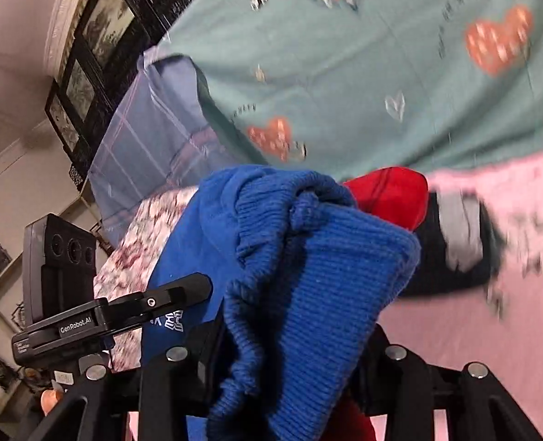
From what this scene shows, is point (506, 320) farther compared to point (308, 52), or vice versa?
point (308, 52)

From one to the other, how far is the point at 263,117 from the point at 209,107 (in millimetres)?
158

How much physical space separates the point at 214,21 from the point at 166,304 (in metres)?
0.68

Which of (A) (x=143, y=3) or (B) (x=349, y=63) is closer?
(B) (x=349, y=63)

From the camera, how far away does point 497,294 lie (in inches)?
10.62

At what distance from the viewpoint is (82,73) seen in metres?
1.08

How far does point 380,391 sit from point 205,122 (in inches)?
30.42

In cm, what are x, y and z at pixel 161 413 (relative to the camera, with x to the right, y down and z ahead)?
(-2.6, 4.4, 5.1)

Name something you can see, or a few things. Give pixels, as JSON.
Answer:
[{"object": "red garment", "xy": [393, 195]}]

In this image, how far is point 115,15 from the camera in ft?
2.55

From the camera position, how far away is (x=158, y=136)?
3.191 ft

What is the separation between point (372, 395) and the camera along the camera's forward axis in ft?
0.20

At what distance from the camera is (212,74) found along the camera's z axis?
2.255 feet

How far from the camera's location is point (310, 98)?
1.982 feet

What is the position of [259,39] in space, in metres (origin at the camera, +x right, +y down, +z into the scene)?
(-0.032, -0.417, 0.560)

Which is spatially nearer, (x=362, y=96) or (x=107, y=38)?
(x=362, y=96)

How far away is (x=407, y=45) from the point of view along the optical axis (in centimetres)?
41.5

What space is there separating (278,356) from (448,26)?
56.6 cm
